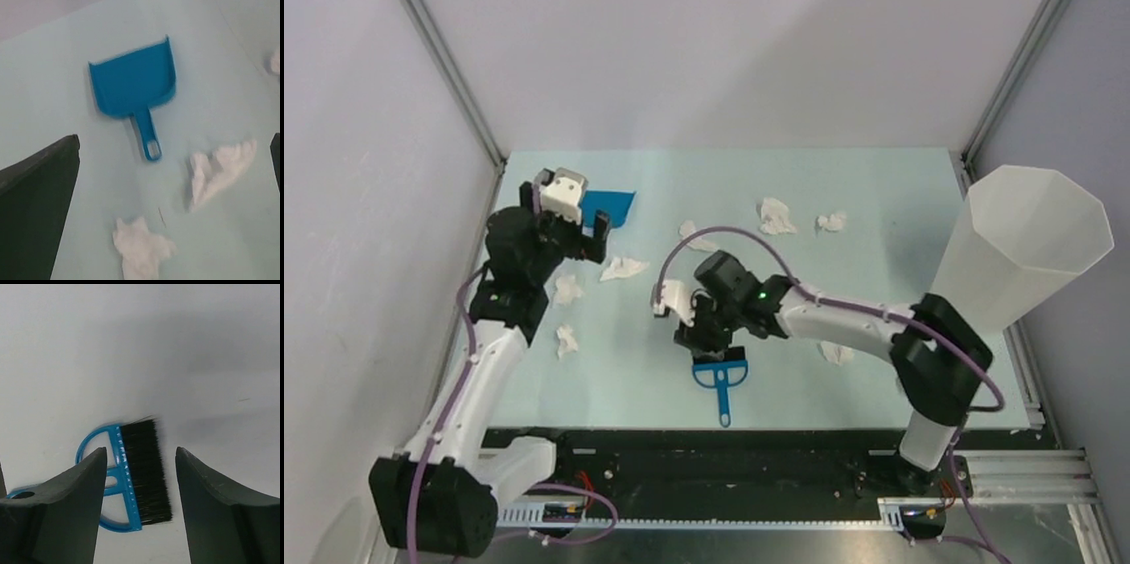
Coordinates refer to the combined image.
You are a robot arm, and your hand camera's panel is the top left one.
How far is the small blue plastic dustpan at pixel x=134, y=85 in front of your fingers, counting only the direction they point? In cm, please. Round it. 24
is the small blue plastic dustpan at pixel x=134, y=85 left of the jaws Yes
